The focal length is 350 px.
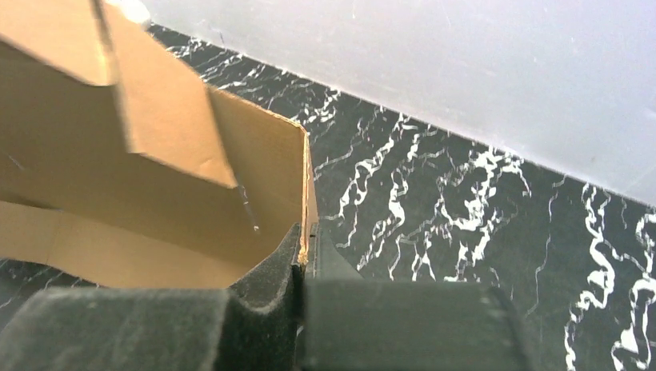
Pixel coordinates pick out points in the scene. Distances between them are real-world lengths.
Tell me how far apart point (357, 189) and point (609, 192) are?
319 millimetres

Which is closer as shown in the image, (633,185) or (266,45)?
(633,185)

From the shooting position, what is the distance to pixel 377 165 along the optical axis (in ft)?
1.517

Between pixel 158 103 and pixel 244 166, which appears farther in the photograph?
pixel 244 166

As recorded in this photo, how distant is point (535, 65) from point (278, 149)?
364 millimetres

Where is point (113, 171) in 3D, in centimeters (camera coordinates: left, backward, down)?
(15.6, -25.0, -1.0)

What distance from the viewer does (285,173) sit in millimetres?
207

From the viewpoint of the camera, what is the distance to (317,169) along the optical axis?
45.6 cm

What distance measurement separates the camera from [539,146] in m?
0.460

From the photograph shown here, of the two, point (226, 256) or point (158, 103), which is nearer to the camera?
point (158, 103)

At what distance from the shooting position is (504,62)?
1.388ft

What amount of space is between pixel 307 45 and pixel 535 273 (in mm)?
456

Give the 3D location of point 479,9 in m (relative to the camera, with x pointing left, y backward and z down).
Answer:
(-0.176, -0.403, -0.204)

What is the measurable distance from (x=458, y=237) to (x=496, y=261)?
4.5 cm

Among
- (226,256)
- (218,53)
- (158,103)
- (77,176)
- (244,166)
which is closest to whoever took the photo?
(158,103)

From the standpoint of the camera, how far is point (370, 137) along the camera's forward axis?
1.642 feet

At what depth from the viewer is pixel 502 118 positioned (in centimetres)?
46.6

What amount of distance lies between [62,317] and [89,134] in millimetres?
232

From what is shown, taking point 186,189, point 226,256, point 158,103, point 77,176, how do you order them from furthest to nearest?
1. point 226,256
2. point 77,176
3. point 186,189
4. point 158,103

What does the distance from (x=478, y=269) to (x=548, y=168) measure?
206 mm

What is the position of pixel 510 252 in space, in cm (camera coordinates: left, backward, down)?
(-19.8, -37.6, 7.3)

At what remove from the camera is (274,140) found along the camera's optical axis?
7.59 inches

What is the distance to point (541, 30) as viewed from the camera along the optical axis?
382 mm
